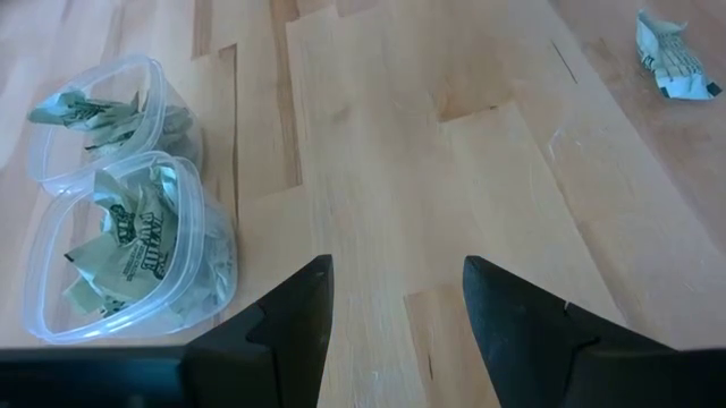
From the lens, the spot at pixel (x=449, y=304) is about 0.169 m away.
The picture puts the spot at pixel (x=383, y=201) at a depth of 0.201 m.
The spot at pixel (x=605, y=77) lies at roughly 0.197 m from the camera.
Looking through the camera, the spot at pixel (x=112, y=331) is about 0.148 m away.
